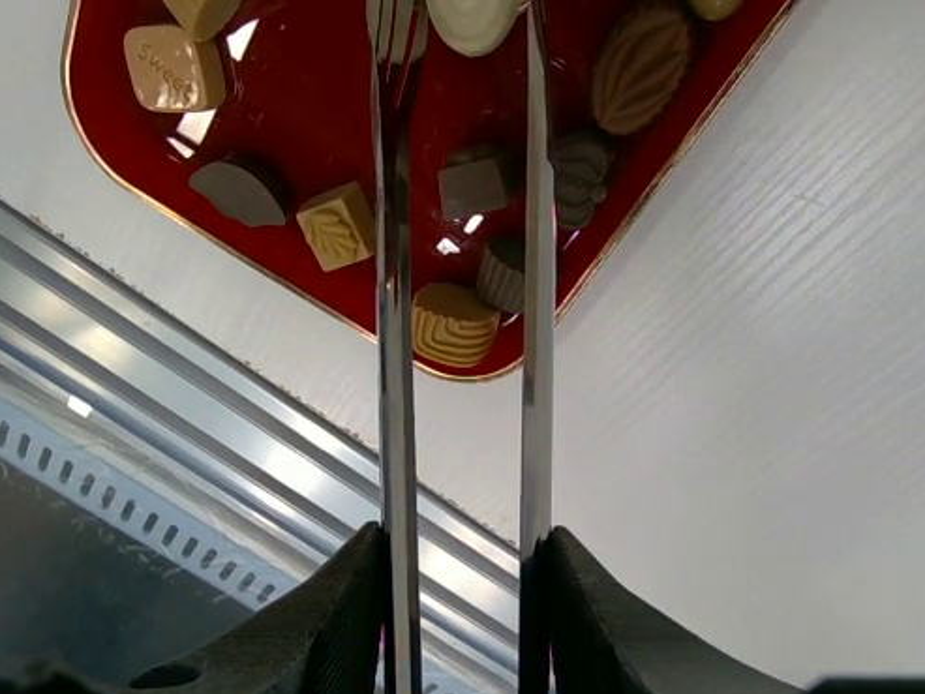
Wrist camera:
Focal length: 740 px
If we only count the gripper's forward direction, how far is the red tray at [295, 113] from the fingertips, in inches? I'd say 6 in.
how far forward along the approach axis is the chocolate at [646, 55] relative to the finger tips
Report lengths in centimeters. Roughly 12 cm ahead of the tips.
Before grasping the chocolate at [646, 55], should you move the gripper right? Yes.
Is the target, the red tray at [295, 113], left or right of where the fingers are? Confirmed: left.
